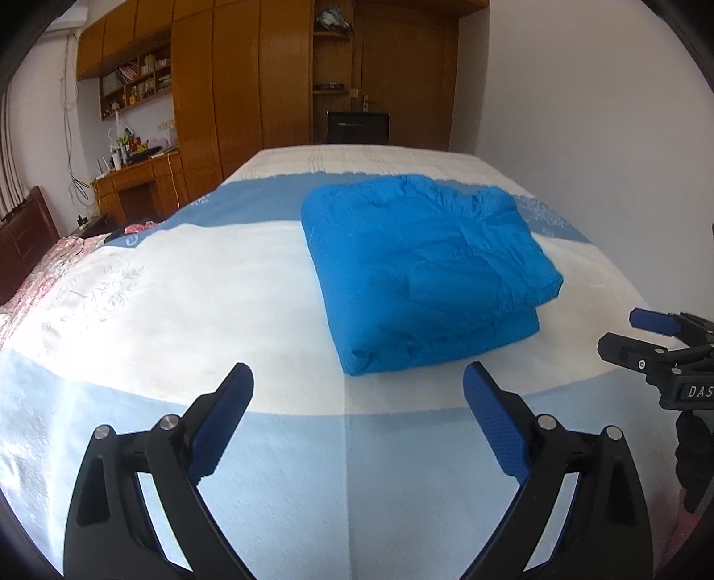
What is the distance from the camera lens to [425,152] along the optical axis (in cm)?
100.8

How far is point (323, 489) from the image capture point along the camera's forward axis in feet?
0.47

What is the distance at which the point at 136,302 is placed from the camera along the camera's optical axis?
27.2cm

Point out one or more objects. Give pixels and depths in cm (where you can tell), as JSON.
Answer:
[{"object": "bed", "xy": [179, 290], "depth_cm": 29.2}, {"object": "desk", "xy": [134, 174]}, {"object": "bright blue padded jacket", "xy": [424, 263], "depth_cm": 20.6}]

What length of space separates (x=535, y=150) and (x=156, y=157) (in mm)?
2693

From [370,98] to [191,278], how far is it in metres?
2.45

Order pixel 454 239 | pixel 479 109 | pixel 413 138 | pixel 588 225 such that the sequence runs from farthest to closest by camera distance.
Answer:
pixel 413 138
pixel 479 109
pixel 588 225
pixel 454 239

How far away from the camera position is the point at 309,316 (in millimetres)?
272

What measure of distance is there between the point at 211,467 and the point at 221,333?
0.677 feet

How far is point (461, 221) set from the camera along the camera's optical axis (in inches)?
9.91

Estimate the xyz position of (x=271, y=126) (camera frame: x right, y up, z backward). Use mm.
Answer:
(-619, 1165, -1624)

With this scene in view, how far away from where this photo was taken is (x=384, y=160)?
0.82 meters

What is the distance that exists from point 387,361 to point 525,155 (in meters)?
1.75

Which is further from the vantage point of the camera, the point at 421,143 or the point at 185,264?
the point at 421,143

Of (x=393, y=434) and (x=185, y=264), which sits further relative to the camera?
(x=185, y=264)

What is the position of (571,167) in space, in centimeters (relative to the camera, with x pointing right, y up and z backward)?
(108.1, 62.5, -95.7)

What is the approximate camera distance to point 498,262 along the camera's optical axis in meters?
0.20

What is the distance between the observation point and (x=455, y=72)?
188.8cm
